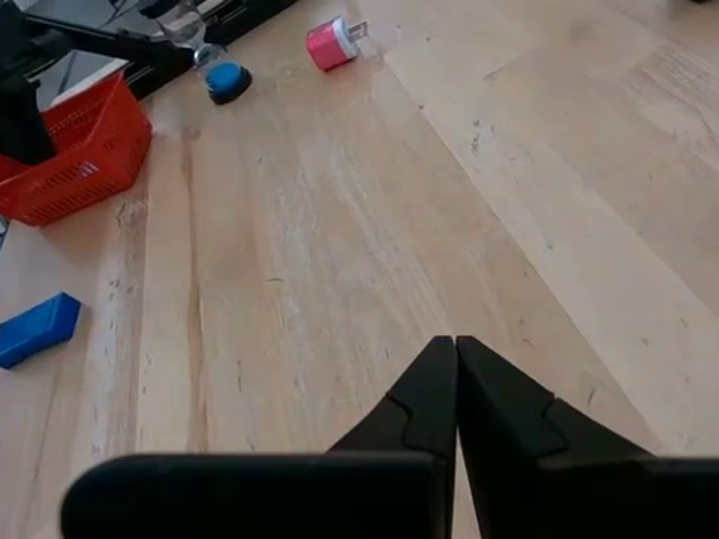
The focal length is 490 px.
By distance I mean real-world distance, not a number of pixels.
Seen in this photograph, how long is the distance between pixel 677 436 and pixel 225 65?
47.4 centimetres

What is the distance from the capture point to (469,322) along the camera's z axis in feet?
0.741

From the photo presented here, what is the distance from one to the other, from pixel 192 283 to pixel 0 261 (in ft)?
0.956

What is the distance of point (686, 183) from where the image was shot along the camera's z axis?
0.213 metres

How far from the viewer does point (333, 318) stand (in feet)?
0.874

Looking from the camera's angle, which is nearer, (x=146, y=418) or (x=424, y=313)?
(x=424, y=313)

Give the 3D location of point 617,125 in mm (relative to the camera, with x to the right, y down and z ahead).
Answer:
(140, -78, 250)

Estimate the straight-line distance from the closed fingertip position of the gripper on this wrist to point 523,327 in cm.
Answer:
11.7

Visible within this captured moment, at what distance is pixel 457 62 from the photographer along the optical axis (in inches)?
13.72

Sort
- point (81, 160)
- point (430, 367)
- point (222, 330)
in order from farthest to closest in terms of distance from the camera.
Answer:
point (81, 160), point (222, 330), point (430, 367)

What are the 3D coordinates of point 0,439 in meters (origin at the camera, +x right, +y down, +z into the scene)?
(-0.236, 0.113, 0.341)

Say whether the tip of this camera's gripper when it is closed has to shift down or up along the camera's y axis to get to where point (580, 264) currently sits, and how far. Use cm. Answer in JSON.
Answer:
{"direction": "up", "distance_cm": 2.2}

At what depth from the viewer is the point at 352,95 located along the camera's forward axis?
38.8 centimetres

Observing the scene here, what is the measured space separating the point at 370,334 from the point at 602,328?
11.0 cm

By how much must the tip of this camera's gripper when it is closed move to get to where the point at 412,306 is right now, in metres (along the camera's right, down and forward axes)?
(0.007, -0.001, 0.138)

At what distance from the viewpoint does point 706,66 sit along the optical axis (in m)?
0.244

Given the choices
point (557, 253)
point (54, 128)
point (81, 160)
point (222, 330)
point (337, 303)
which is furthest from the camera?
point (54, 128)

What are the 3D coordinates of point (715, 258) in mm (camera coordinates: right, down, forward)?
(148, -5, 188)

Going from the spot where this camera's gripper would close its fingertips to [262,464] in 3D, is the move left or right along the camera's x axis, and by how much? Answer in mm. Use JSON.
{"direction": "left", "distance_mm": 28}

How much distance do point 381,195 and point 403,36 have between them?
181 mm

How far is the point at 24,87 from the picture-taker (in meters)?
0.423

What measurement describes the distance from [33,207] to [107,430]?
0.943 feet

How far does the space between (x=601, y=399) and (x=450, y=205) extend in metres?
0.134

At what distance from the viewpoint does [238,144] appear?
1.391ft

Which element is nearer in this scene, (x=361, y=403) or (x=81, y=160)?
(x=361, y=403)

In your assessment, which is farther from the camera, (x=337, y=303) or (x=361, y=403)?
(x=337, y=303)

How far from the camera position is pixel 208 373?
0.939ft
